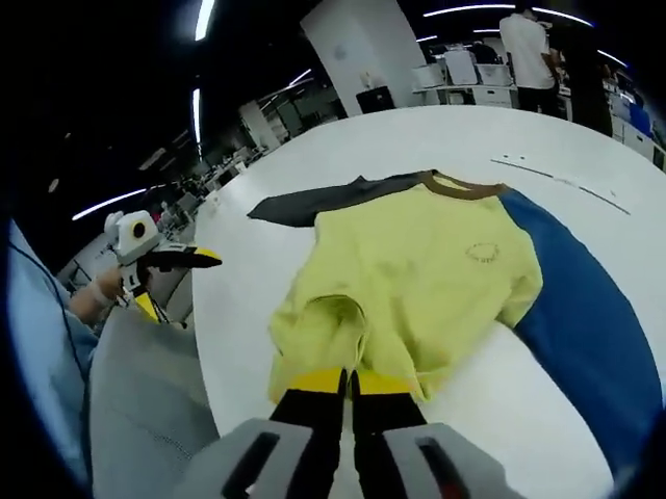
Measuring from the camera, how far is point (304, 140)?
1156mm

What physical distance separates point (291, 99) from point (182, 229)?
4.121 m

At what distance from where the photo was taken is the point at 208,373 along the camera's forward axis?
22.1cm

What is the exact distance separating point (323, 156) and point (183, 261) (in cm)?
56.5

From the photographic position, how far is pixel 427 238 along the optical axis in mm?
221

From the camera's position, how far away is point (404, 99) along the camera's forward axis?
197.8 centimetres

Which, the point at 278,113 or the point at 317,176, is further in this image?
the point at 278,113

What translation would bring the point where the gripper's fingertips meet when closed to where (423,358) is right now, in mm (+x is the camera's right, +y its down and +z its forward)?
(42, 7, 3)

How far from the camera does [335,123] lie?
1277 millimetres

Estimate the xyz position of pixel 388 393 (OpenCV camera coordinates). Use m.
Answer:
(0.018, 0.053, 0.078)

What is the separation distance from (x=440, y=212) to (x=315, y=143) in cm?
87.4

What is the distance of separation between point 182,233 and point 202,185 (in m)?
1.210

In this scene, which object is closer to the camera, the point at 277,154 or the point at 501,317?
the point at 501,317

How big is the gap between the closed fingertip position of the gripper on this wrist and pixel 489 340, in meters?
0.100

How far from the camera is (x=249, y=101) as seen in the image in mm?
3865

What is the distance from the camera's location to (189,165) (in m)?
4.042

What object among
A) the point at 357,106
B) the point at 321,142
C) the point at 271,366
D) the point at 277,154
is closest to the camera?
the point at 271,366

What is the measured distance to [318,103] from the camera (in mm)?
3860

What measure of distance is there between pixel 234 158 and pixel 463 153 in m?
5.344

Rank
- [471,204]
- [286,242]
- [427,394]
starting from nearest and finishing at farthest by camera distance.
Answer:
[427,394], [471,204], [286,242]

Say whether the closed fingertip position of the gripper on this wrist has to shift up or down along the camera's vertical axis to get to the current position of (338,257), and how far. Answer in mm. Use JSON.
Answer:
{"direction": "up", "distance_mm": 64}

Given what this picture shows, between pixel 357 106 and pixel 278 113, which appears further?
pixel 278 113

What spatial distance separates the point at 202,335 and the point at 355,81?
3.039m

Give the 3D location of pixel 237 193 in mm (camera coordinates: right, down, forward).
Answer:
(-471, -316, 853)

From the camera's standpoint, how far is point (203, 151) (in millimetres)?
4051

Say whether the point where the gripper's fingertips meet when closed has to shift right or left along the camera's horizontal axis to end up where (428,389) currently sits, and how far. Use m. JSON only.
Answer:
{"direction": "right", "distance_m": 0.047}

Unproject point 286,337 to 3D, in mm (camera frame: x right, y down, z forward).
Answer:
(-51, 65, 184)
